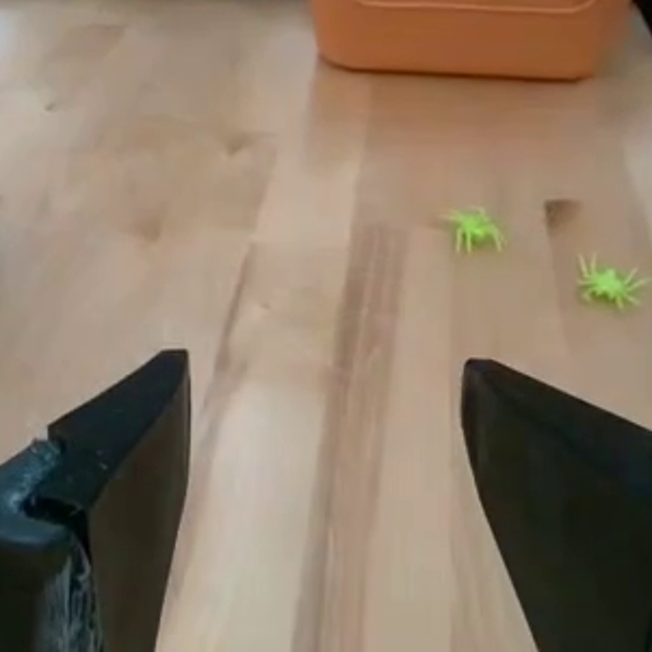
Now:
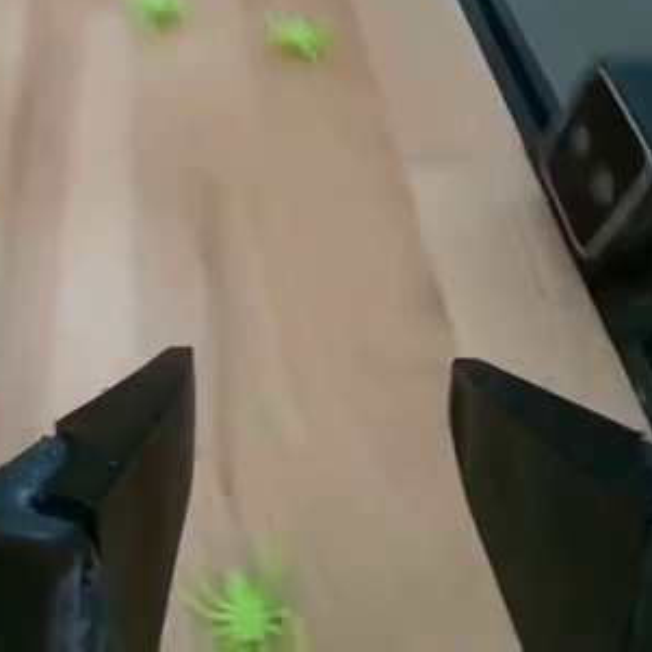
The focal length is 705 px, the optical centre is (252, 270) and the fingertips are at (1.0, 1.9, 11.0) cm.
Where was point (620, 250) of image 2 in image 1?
out of view
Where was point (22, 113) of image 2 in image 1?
[349, 304]
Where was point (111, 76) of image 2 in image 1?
[430, 286]
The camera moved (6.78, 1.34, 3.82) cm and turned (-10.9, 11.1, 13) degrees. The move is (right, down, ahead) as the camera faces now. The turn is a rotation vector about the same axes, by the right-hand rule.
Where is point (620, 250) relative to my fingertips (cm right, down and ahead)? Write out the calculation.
Match in image 1: out of view, so can't triangulate
Depth by eye ≈ 19.7 cm
Right of the camera = (x - centre x) * depth / focal length = (620 - 252) * 19.7 / 705 = 10.3 cm
Down from the camera = (y - centre y) * depth / focal length = (250 - 270) * 19.7 / 705 = -0.6 cm
Offset = (right, down, depth) - fingertips = (10.3, -0.6, 19.7) - (1.0, 1.9, 11.0) = (9.3, -2.5, 8.7) cm
Is that point where the fingertips would close? no
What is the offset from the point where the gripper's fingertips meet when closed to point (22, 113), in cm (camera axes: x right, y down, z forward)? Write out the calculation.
Match in image 1: (349, 304)
Lens distortion: small
Corrected for the turn = (349, 304) rotated by (10.9, -11.1, -13) degrees = (203, 163)
Parallax in x = 203 - 22 = 181 px
Pixels from centre = 203 - 252 = -49 px
Depth = (focal length * move right - pixels from centre * move ahead) / parallax = (705 * 6.78 - (-49) * 3.82) / 181 = (4779.9 - (-187.18)) / 181 = 4967.08 / 181 = 27.4 cm
Right of the camera = (x - centre x) * depth / focal length = (22 - 252) * 27.4 / 705 = -8.9 cm
Down from the camera = (y - centre y) * depth / focal length = (113 - 270) * 27.4 / 705 = -6.1 cm
Offset = (right, down, depth) - fingertips = (-8.9, -6.1, 27.4) - (1.0, 1.9, 11.0) = (-9.9, -8.0, 16.4) cm
Is that point where the fingertips would close? no
